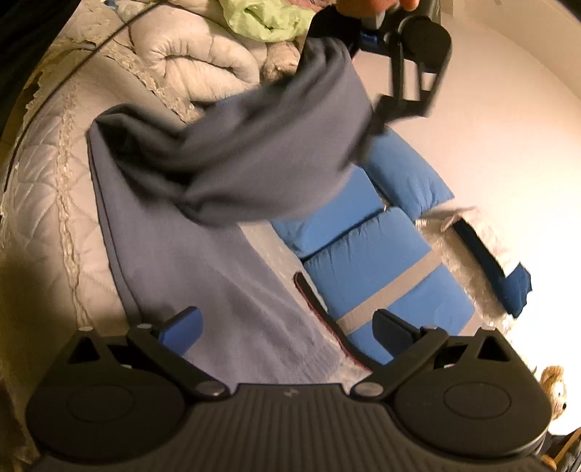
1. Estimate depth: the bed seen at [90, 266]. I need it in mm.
144 millimetres
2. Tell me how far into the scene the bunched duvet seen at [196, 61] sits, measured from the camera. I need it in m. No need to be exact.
0.63 metres
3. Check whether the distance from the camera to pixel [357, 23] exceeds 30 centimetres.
nope
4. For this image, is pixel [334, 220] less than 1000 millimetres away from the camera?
yep
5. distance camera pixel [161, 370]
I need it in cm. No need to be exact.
6 centimetres
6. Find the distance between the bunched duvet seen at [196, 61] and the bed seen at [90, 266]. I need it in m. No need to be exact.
0.76 metres
